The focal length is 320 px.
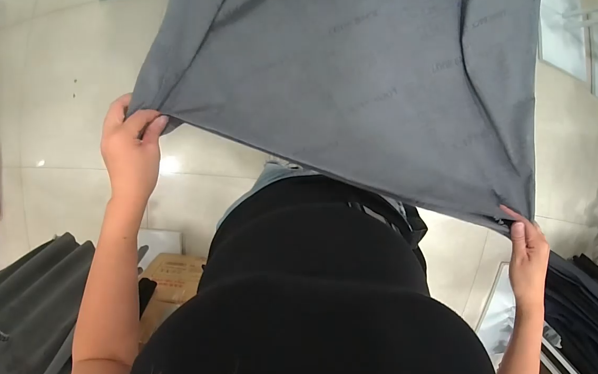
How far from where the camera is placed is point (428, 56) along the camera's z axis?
1.279ft

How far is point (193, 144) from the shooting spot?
129.5 cm

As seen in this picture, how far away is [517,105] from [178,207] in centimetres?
128.1

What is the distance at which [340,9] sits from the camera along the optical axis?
0.370 metres

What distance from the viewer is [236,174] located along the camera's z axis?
126.7 cm

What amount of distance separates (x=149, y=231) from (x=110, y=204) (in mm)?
1150

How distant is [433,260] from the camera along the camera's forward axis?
1.269m

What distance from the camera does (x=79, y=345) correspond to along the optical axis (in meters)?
0.254

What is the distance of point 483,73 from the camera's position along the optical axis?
37.4 cm

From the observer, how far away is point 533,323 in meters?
0.288

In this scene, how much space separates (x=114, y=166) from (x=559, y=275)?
62.23 inches

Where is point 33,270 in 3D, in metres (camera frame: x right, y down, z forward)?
(-0.689, 0.191, 0.606)

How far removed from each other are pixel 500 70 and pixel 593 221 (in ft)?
5.882

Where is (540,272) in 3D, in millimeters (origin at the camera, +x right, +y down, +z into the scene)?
(294, 92, 301)

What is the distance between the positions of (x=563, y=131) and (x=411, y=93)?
1.665m

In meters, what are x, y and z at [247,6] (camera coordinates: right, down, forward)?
(-0.062, -0.230, 0.361)

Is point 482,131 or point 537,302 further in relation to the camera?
point 482,131

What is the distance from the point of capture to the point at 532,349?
0.278 metres

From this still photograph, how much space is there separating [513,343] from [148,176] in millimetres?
465
